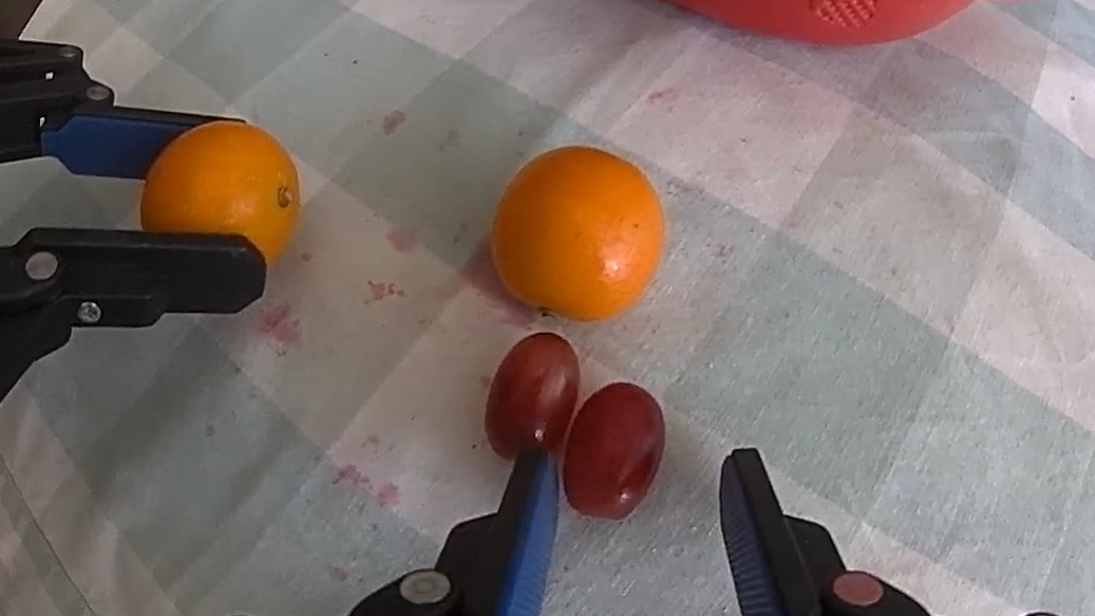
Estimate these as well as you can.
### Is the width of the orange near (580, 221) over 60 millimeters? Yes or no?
no

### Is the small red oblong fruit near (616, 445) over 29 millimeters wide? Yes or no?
no

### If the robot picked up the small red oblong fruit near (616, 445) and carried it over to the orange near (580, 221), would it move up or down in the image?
up

